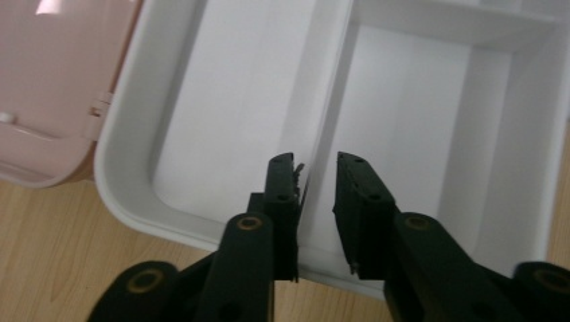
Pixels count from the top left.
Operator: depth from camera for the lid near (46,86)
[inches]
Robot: 6.3
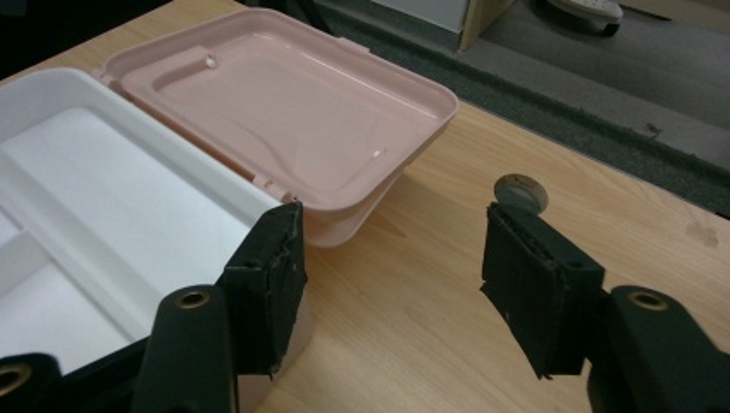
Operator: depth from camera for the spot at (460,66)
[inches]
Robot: 56.0
